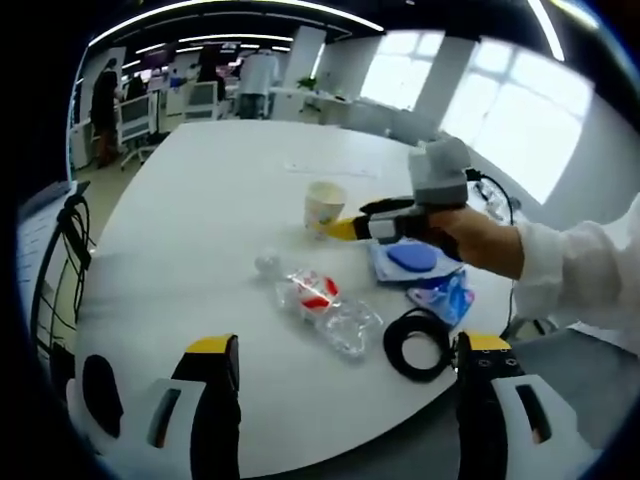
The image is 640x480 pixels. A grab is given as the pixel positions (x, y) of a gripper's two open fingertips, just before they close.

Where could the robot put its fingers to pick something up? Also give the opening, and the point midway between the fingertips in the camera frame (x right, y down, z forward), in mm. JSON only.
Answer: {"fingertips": [[309, 340], [344, 294]], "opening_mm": 81, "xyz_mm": [-15, 82, 242]}

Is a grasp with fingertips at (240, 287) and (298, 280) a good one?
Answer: No

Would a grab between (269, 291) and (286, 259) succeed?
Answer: No

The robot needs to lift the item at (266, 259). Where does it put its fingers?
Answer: [[244, 278], [289, 265]]

